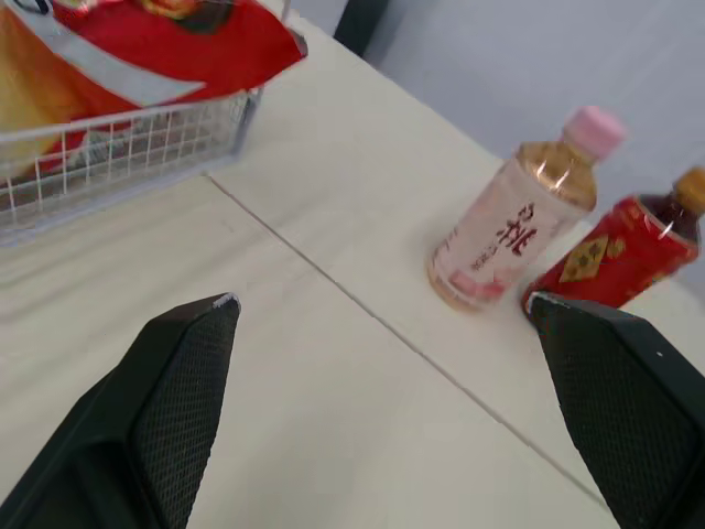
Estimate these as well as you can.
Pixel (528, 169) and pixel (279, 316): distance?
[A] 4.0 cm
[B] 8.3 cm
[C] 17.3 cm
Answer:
[C] 17.3 cm
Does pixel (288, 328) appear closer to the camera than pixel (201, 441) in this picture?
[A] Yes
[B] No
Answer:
[B] No
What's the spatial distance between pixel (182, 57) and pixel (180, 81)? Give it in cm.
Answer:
1.3 cm
